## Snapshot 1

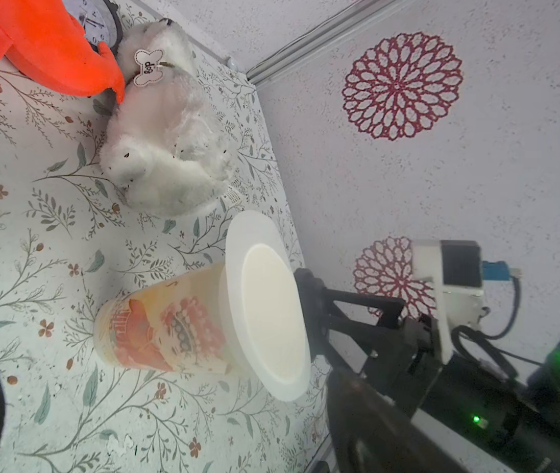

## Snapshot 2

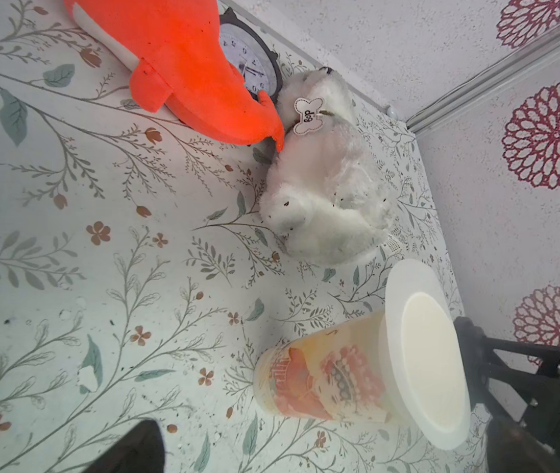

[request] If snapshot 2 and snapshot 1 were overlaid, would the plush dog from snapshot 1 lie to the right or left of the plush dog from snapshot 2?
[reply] left
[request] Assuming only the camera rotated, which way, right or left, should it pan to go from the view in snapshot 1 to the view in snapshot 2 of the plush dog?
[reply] left
